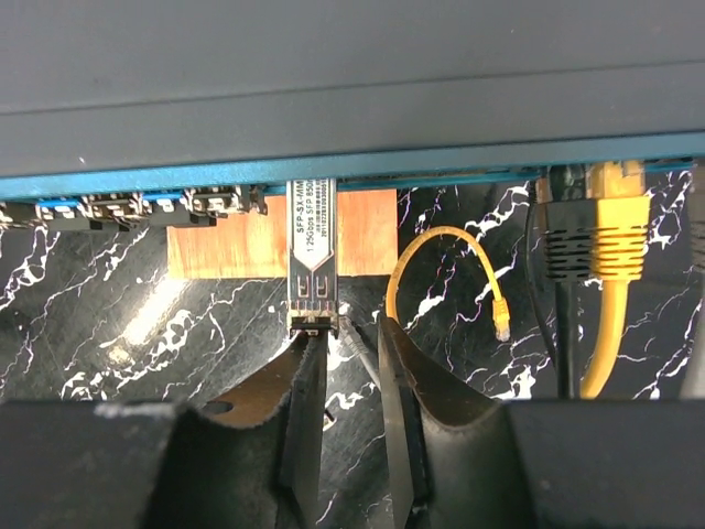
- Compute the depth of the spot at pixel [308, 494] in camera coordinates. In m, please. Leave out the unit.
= 0.109
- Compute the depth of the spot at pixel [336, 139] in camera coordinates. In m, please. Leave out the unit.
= 0.103
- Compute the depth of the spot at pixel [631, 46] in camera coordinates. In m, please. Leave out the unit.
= 0.098
